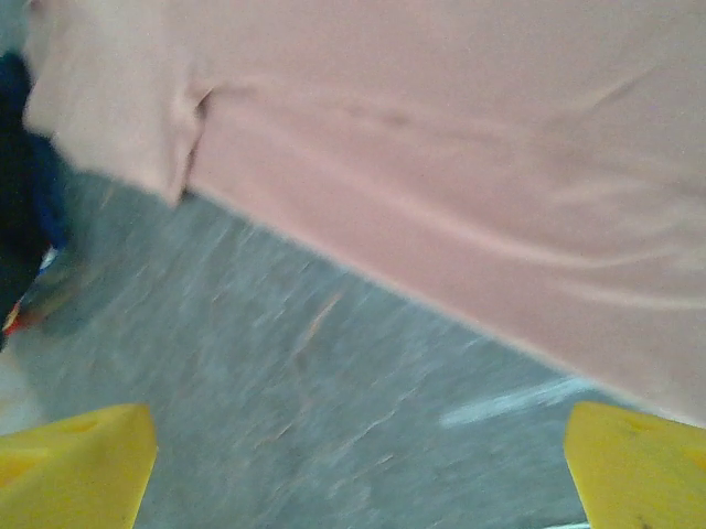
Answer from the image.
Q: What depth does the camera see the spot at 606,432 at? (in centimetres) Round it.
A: 8 cm
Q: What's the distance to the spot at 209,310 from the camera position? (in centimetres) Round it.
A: 38 cm
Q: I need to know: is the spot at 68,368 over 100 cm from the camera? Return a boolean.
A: False
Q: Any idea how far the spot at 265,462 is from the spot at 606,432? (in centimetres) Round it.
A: 37 cm
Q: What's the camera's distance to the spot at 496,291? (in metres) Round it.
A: 0.25 m
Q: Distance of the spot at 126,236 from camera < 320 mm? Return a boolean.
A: False
